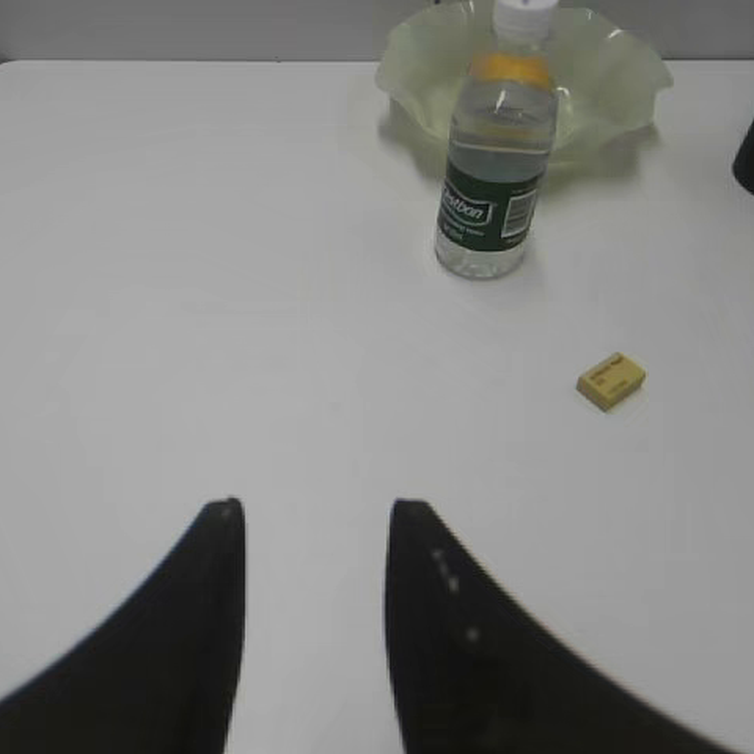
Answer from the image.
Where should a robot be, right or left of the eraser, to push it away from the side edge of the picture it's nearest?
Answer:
Right
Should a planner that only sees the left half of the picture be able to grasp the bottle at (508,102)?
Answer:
No
